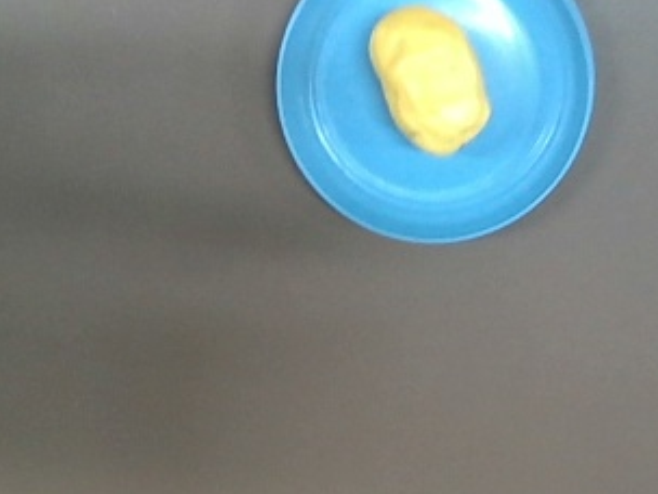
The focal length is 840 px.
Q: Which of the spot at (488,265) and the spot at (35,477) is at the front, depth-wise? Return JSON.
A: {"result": "spot at (488,265)"}
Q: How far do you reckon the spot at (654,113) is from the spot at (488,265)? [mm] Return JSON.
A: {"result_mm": 146}
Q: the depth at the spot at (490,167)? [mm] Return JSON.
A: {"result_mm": 537}
